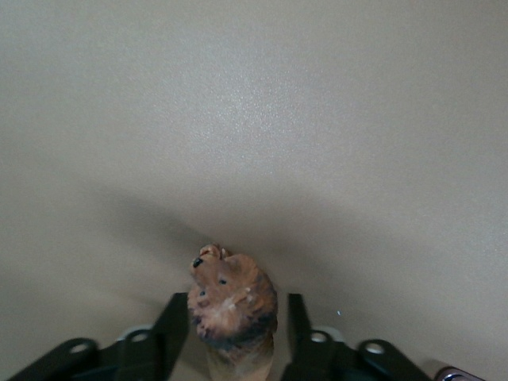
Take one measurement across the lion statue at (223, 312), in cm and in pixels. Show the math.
Real span ≈ 3.6 cm
Opposite edges: (189, 312), (277, 312)
Apparent span = 277 - 189 = 88 px
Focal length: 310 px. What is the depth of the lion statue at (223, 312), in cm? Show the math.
Depth = focal length · real span / apparent span = 310 · 3.6 / 88 = 12.7 cm
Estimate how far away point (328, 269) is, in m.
0.173
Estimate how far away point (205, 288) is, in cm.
11.8
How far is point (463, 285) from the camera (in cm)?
17.2
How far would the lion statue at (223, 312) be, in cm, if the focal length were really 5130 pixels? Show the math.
Depth = focal length · real span / apparent span = 5130 · 3.6 / 88 = 209.9 cm
